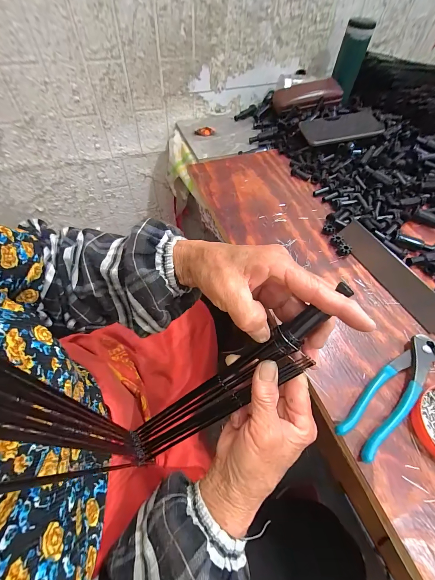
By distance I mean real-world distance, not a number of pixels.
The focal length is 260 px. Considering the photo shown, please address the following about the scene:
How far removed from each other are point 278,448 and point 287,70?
872mm

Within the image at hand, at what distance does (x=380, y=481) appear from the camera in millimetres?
238

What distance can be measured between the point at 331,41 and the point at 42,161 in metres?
0.800

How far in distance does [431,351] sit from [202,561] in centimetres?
30.5

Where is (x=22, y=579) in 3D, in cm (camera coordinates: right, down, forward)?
(-10.9, 16.1, 14.3)

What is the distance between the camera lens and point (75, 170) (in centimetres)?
69.4

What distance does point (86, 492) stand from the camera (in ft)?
0.727

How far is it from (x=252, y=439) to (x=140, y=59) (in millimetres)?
747

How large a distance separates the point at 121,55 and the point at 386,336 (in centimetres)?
72.9

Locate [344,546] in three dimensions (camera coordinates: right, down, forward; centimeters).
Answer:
(19.5, 39.3, 39.5)

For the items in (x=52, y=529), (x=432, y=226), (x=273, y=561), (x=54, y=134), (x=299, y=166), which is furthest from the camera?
(x=54, y=134)

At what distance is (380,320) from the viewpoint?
0.336 meters

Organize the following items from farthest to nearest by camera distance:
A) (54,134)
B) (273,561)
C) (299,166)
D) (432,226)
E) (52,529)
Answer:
(54,134) → (299,166) → (432,226) → (273,561) → (52,529)

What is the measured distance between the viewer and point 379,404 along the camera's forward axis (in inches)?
10.83

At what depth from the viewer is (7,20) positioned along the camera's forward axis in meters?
0.450

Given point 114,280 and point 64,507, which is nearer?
point 64,507

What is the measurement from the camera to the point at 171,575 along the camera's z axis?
186 millimetres

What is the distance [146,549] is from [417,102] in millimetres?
922

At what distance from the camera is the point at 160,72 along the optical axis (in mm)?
596

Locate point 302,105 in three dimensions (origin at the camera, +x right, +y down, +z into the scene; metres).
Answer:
(0.199, -0.431, 0.602)

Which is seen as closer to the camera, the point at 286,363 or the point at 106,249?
the point at 286,363

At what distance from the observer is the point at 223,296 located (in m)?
0.198

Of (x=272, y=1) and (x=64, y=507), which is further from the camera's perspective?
(x=272, y=1)
